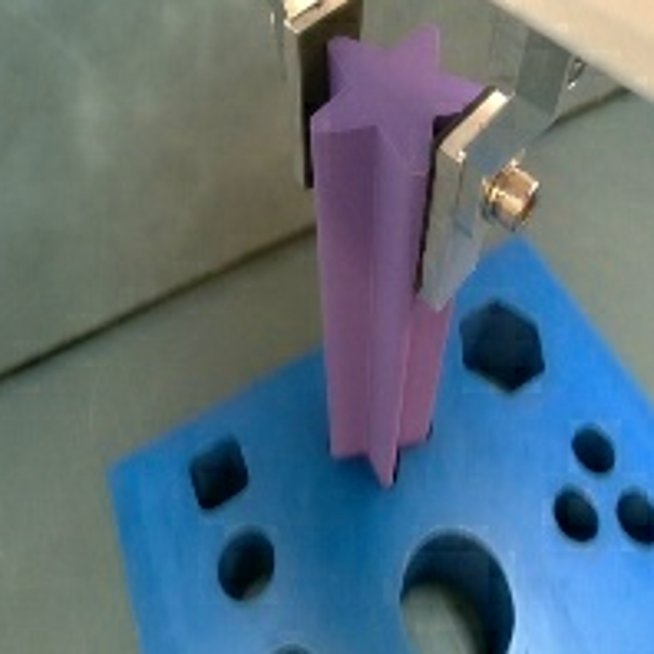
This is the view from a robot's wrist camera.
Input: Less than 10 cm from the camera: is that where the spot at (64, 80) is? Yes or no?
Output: No
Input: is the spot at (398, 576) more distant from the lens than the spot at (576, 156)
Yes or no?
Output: No
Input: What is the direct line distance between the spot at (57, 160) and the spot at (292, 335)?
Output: Somewhere around 16 cm.
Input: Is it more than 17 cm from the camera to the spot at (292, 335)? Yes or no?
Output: Yes
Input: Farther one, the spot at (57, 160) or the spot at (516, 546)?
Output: The spot at (57, 160) is the farther one.
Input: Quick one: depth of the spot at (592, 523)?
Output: The camera is 21 cm from the spot at (592, 523).
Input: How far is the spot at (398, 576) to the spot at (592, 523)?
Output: About 9 cm apart.
